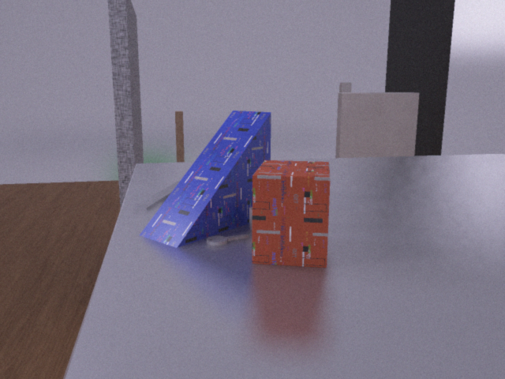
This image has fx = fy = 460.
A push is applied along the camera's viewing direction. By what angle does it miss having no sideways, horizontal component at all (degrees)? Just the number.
78
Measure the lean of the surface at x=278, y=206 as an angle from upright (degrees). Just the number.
0
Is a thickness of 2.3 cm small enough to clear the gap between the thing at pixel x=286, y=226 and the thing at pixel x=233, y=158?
yes
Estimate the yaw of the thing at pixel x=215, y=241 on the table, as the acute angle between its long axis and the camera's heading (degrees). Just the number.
64
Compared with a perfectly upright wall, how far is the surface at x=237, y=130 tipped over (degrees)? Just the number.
50
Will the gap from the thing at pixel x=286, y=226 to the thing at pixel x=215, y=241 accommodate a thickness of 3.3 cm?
no
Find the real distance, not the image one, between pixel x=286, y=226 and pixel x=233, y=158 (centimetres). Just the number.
14.9
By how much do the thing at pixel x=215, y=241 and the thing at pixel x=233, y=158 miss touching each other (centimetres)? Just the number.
0.9
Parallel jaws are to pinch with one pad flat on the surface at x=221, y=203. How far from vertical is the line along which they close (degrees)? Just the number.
90
